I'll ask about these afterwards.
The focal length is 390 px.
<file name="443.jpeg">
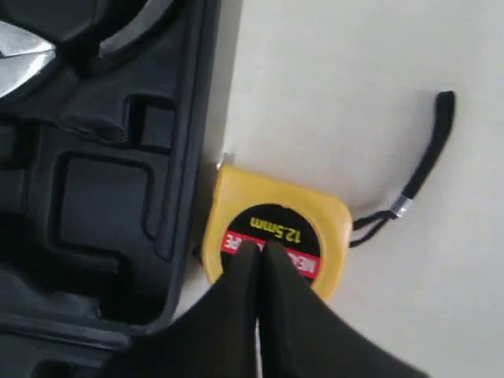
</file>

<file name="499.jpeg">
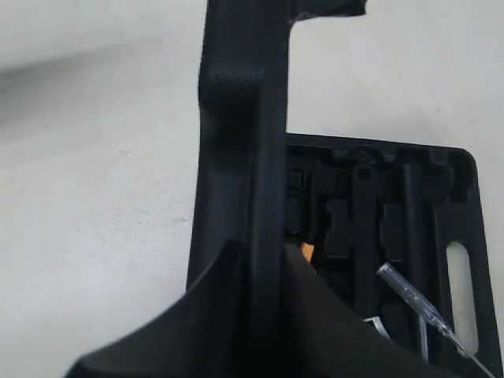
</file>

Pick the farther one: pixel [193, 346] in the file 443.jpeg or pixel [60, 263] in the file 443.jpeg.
pixel [60, 263] in the file 443.jpeg
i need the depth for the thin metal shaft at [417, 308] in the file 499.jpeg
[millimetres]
322
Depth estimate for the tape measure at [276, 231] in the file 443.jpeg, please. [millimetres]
152
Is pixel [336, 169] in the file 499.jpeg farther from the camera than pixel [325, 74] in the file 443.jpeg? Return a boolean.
True
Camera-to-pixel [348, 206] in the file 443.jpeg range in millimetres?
169
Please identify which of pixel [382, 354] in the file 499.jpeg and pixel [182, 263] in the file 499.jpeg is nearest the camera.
pixel [382, 354] in the file 499.jpeg
